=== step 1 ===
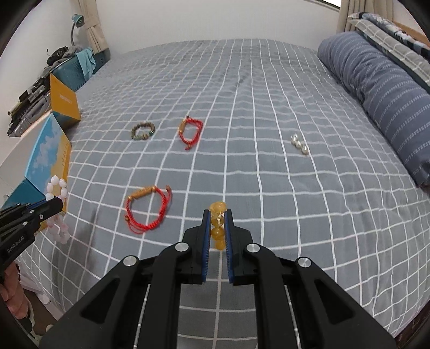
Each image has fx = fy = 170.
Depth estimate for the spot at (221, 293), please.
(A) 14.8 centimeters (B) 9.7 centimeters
(A) 14.8 centimeters
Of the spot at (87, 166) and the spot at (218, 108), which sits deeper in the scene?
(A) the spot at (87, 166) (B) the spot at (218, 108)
(B) the spot at (218, 108)
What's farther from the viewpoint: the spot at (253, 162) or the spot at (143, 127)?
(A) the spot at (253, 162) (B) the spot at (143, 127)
(B) the spot at (143, 127)
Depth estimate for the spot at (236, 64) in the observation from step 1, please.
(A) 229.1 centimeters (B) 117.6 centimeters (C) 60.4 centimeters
(C) 60.4 centimeters
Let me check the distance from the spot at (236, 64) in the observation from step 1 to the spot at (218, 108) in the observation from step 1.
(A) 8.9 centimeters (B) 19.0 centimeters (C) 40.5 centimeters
(C) 40.5 centimeters
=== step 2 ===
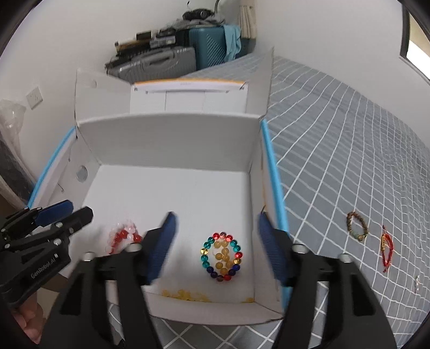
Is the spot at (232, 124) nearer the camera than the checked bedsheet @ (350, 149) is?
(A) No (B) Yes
(B) Yes
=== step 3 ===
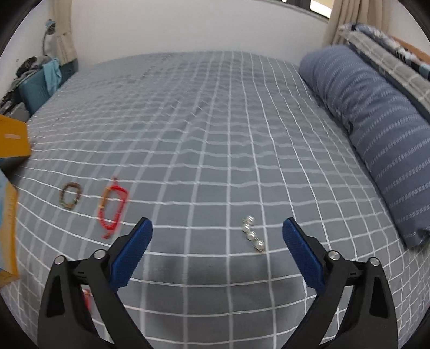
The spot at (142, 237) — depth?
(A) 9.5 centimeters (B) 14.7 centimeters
(A) 9.5 centimeters
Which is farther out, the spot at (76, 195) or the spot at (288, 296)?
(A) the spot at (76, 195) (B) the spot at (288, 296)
(A) the spot at (76, 195)
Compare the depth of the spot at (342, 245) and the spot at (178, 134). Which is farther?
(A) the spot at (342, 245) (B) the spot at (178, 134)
(B) the spot at (178, 134)
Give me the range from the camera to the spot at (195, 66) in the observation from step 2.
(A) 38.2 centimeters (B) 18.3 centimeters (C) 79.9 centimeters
(C) 79.9 centimeters
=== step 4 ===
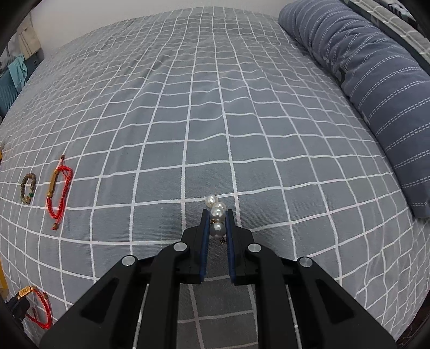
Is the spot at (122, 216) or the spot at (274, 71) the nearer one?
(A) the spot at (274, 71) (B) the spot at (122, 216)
(B) the spot at (122, 216)
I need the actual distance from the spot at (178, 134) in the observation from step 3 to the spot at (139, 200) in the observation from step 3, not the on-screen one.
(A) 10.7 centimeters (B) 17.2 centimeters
(B) 17.2 centimeters
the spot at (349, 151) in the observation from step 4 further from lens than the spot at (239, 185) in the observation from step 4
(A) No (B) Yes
(B) Yes
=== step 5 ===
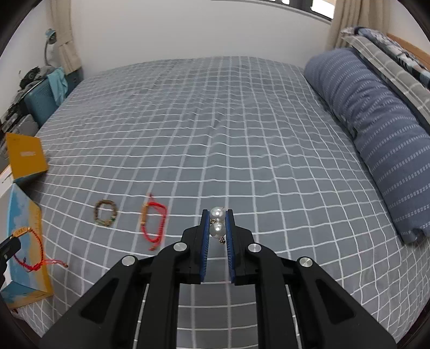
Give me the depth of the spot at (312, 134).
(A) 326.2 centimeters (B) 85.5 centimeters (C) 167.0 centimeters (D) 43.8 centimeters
(D) 43.8 centimeters
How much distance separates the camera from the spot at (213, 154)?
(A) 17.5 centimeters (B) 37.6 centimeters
(B) 37.6 centimeters
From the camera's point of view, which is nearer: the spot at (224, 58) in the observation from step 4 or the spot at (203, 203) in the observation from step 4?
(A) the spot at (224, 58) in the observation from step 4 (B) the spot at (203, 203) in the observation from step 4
(B) the spot at (203, 203) in the observation from step 4
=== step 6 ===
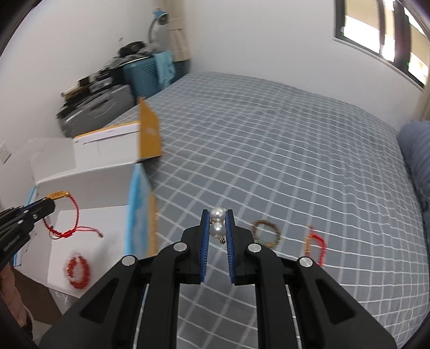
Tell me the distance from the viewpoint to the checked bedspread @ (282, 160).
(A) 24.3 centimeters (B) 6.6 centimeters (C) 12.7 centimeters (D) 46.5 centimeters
(D) 46.5 centimeters
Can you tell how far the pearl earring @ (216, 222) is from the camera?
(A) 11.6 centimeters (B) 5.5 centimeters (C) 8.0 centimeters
(A) 11.6 centimeters
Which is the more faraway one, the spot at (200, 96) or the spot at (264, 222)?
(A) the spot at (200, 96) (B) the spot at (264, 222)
(A) the spot at (200, 96)
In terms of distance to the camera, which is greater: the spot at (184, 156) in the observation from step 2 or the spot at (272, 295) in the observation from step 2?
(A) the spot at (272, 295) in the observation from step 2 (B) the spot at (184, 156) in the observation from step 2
(B) the spot at (184, 156) in the observation from step 2
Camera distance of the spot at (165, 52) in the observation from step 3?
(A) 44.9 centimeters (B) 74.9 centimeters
(B) 74.9 centimeters
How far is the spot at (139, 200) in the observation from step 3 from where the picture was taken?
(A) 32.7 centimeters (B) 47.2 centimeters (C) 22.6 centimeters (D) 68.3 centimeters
(C) 22.6 centimeters
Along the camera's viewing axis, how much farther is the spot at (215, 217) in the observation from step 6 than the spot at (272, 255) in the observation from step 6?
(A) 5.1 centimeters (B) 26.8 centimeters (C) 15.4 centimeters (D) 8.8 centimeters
(A) 5.1 centimeters
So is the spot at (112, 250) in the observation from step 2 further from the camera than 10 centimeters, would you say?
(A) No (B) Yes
(B) Yes
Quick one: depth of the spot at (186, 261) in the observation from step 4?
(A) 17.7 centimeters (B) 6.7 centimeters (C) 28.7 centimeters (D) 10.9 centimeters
(B) 6.7 centimeters
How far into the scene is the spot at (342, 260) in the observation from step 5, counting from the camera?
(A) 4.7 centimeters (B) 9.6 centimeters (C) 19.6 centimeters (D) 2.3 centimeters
(C) 19.6 centimeters
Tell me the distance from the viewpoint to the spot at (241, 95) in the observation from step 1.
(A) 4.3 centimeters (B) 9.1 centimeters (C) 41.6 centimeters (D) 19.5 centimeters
(C) 41.6 centimeters
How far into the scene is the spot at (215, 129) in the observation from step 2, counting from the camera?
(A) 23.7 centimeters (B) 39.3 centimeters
(A) 23.7 centimeters
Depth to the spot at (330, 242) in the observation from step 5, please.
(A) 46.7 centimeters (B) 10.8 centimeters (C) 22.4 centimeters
(C) 22.4 centimeters
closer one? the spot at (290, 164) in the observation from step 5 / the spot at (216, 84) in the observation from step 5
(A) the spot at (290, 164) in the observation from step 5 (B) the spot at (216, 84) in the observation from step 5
(A) the spot at (290, 164) in the observation from step 5
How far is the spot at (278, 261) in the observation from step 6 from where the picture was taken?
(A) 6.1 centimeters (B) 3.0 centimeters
(A) 6.1 centimeters
